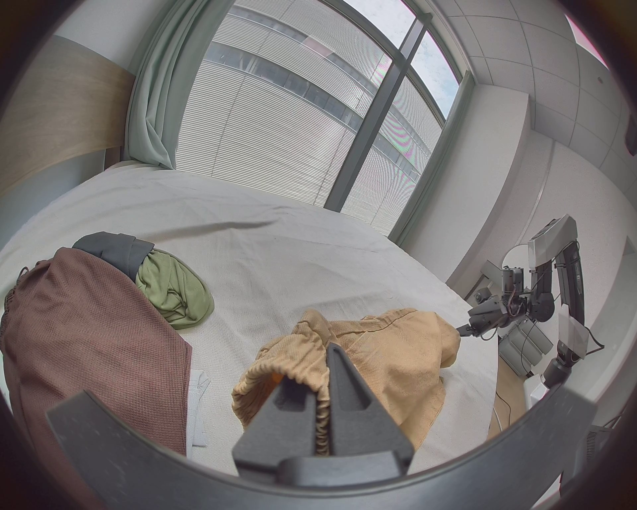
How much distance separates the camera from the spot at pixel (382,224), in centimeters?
I'd say 193 cm.
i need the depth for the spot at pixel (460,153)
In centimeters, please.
Somewhere near 147 cm.
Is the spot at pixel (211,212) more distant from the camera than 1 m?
No
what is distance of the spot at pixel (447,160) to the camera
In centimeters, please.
159 cm or so.
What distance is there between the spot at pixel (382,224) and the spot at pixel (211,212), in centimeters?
About 182 cm.
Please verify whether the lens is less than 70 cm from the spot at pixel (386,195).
No
